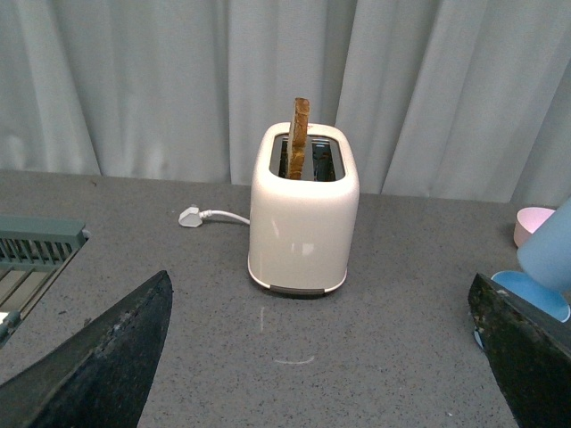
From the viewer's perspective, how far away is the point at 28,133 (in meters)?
0.692

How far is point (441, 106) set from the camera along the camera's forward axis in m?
0.603

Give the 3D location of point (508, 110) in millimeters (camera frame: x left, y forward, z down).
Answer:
(-388, 612, -189)

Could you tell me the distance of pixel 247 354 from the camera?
15.66 inches

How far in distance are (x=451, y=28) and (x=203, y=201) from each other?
1.618 feet

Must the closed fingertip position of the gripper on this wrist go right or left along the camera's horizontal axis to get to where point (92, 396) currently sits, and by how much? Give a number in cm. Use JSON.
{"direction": "left", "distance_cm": 4.6}

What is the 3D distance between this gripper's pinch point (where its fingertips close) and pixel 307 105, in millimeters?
336

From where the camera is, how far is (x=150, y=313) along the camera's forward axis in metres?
0.084

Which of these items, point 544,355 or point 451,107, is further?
point 451,107

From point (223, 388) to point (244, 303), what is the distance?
0.117 metres

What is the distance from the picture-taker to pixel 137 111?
2.163 feet

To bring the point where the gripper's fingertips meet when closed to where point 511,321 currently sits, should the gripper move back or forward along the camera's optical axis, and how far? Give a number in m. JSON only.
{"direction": "back", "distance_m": 0.020}

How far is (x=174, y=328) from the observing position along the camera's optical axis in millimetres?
421

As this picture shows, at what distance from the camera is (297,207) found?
393 mm

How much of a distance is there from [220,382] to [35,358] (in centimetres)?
20.4

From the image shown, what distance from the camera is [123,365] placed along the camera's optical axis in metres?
0.074

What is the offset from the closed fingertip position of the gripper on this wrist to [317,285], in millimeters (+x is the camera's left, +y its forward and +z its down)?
(-31, 356, 67)

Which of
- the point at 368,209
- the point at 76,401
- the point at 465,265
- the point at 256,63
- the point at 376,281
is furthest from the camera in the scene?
the point at 368,209

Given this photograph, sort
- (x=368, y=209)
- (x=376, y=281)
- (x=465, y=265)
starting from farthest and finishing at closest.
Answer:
1. (x=368, y=209)
2. (x=465, y=265)
3. (x=376, y=281)

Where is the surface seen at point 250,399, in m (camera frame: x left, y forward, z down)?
(0.035, 0.356, 0.181)

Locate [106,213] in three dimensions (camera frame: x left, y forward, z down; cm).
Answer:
(31.1, 61.7, -1.0)

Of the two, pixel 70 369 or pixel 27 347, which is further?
pixel 27 347

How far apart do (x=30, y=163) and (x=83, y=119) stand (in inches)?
7.00

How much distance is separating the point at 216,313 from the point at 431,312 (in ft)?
0.909

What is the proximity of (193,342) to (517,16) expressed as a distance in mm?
654

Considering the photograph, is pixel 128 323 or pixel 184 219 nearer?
pixel 128 323

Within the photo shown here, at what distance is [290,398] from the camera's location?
0.359 metres
